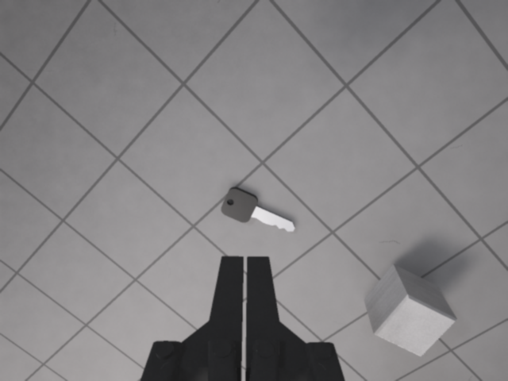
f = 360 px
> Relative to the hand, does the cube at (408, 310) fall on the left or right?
right
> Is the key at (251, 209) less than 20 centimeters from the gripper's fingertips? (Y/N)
Y
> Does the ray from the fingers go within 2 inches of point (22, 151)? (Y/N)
N
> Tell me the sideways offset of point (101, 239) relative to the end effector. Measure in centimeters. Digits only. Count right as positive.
-9.3
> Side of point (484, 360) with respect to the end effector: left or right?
right
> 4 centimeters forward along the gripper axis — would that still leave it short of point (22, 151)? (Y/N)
Y
